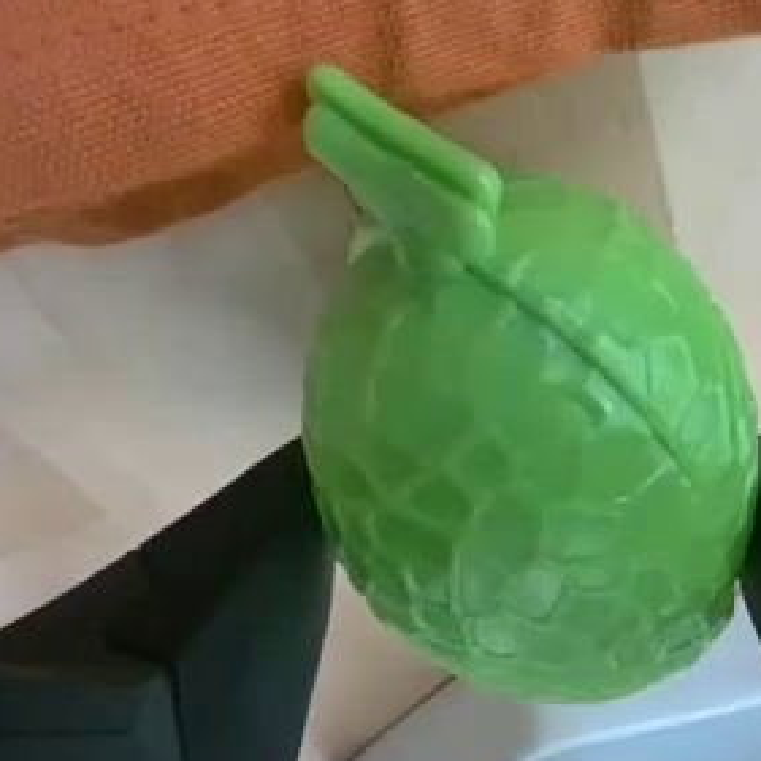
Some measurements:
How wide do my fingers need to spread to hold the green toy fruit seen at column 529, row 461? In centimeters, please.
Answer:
I'd put it at 4.3 cm.
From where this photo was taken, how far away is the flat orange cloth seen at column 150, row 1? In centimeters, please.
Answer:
Looks like 6.8 cm.
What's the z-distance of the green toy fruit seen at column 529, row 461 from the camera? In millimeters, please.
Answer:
About 75 mm.
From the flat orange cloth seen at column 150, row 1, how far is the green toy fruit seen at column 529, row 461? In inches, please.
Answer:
It's about 1.9 in.
